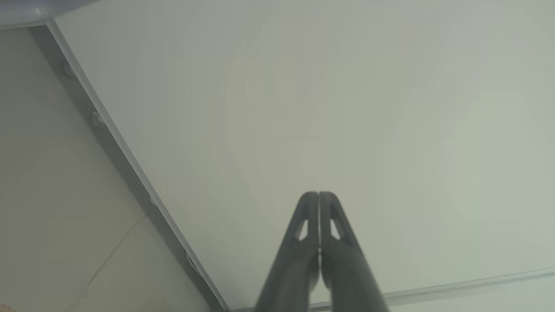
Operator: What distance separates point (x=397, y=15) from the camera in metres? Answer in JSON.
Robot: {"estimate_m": 0.527}
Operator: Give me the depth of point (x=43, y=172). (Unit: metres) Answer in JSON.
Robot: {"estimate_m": 0.635}
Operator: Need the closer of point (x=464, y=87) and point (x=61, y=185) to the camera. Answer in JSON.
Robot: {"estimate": "point (x=464, y=87)"}
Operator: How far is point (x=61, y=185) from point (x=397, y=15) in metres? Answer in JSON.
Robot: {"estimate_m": 0.740}
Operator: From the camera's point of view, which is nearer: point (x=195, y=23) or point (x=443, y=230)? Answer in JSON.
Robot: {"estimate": "point (x=195, y=23)"}
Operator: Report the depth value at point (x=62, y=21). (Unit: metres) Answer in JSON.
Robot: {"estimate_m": 0.606}
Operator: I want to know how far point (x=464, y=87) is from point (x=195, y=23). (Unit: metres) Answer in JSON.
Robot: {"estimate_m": 0.536}
